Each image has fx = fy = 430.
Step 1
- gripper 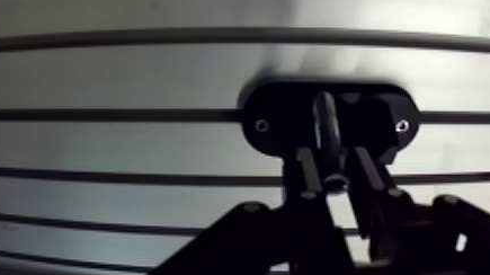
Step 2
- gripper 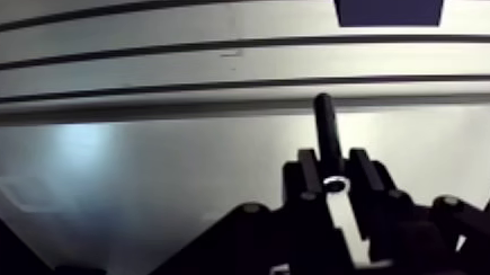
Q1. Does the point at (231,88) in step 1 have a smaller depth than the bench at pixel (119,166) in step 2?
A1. Yes.

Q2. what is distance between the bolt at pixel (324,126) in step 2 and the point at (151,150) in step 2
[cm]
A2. 34.6

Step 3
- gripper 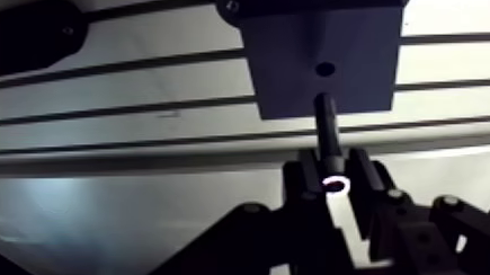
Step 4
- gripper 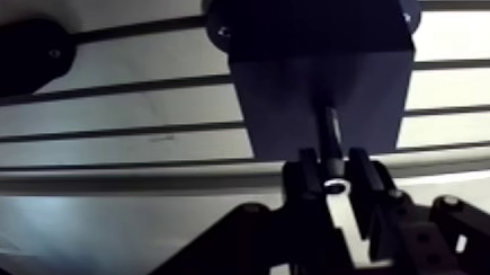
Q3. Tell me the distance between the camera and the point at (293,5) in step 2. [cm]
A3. 35.5

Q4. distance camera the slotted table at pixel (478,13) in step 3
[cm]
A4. 25.3

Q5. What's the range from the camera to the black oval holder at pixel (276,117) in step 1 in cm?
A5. 23.8

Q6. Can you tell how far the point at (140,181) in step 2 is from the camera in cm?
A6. 54.9

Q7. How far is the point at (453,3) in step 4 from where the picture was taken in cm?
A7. 22.2

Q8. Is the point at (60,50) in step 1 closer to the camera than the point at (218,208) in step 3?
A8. Yes.

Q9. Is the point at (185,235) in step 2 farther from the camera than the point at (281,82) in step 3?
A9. Yes.

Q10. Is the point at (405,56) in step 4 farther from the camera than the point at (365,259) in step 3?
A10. No.

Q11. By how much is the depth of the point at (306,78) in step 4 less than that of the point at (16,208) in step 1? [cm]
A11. 13.5

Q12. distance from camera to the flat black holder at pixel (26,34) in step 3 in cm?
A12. 26.2

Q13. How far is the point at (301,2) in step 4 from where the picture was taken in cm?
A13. 18.1

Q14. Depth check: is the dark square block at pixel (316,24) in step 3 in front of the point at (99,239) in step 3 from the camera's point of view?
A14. Yes.

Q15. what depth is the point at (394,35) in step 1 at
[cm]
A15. 22.6

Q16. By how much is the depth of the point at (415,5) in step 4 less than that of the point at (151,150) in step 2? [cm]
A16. 28.7

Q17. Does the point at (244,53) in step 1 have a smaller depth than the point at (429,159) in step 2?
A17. Yes.

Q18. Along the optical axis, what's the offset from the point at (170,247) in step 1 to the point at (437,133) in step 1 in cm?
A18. -6.6

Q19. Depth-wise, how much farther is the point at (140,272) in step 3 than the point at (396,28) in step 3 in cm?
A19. 50.3

